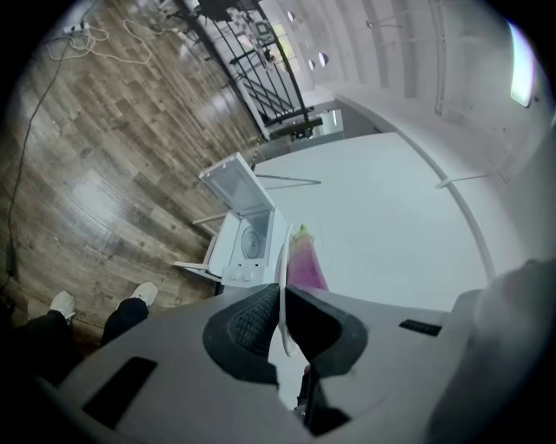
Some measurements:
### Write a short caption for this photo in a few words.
Gripper above a white table beside a wood floor

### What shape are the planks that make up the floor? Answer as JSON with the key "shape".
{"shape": "rectangular"}

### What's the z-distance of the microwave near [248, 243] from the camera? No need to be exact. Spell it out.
ninety-seven centimetres

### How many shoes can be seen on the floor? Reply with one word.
Two

